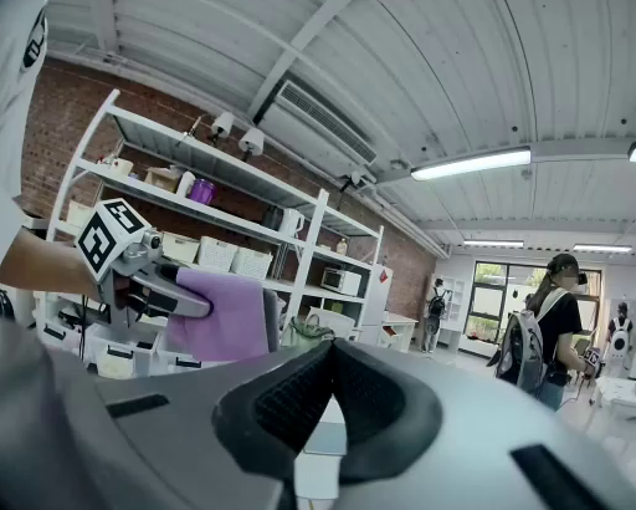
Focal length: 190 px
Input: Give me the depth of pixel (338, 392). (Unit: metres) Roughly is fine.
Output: 0.10 metres.
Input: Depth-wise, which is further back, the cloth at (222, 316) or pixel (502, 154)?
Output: Pixel (502, 154).
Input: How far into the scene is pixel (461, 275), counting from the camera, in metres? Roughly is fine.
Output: 4.34 metres.
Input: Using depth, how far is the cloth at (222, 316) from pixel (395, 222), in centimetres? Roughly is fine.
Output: 353 centimetres.
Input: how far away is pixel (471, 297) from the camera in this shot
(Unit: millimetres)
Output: 4246 millimetres.
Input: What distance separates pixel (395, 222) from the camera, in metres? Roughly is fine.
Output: 3.31 metres.
